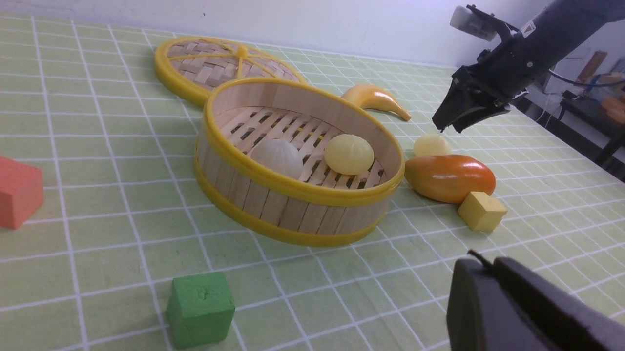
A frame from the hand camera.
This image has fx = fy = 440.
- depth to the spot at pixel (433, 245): 18.6 inches
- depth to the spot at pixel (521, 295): 3.8 inches
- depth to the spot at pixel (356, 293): 14.9 inches
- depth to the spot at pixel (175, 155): 17.8 inches
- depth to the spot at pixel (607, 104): 58.3 inches
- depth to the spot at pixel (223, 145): 15.1 inches
